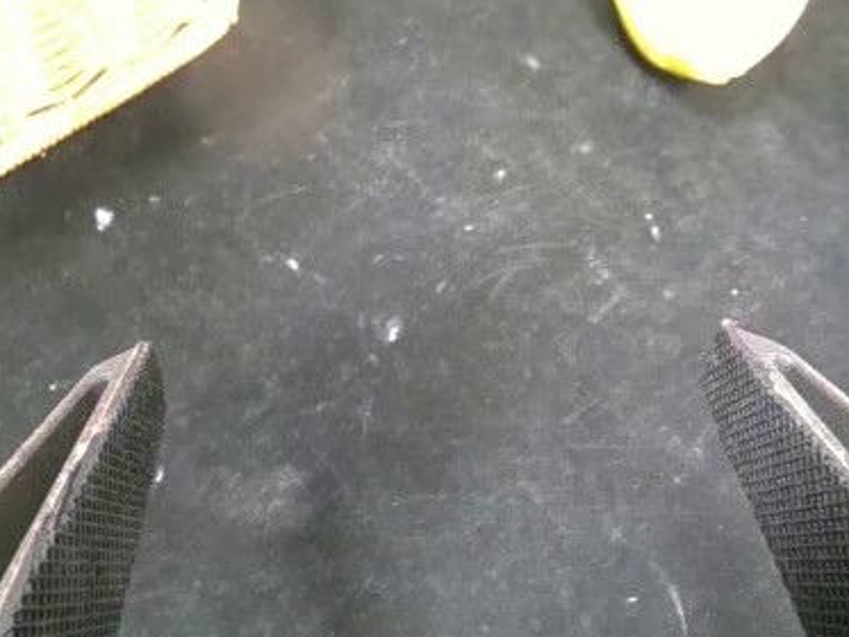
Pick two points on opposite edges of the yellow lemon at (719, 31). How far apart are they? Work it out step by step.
True span ≈ 5.3 cm
Opposite edges: (627, 31), (788, 31)
Apparent span = 788 - 627 = 161 px
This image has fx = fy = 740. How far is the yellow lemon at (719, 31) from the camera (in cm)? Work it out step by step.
Depth = focal length · true span / apparent span = 740 · 5.3 / 161 = 24.4 cm
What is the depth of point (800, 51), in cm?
28.9
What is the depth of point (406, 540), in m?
0.199
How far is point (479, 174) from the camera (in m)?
0.242
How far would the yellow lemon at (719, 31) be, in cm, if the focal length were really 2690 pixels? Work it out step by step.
Depth = focal length · true span / apparent span = 2690 · 5.3 / 161 = 88.6 cm
